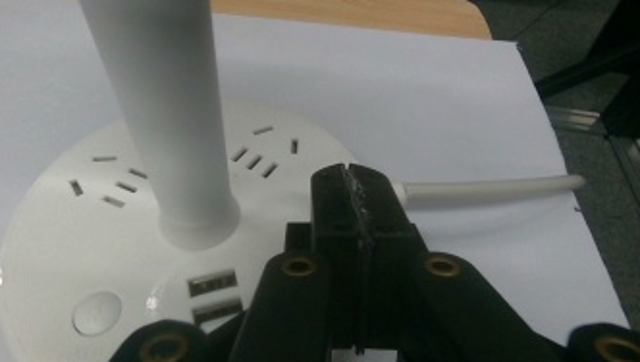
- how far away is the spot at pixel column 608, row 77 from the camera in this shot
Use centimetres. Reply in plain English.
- In camera coordinates, the spot at pixel column 608, row 77 has a depth of 147 cm.
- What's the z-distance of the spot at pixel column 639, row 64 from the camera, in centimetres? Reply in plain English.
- In camera coordinates, the spot at pixel column 639, row 64 has a depth of 113 cm.
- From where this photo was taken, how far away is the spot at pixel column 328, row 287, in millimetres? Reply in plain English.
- The camera sees the spot at pixel column 328, row 287 at a depth of 66 mm.
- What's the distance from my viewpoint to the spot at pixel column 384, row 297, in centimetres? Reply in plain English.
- From the viewpoint of this photo, the spot at pixel column 384, row 297 is 8 cm away.
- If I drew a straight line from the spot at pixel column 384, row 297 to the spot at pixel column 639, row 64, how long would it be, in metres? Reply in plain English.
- The real-world distance between the spot at pixel column 384, row 297 and the spot at pixel column 639, row 64 is approximately 1.38 m.
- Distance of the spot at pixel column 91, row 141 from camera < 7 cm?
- no
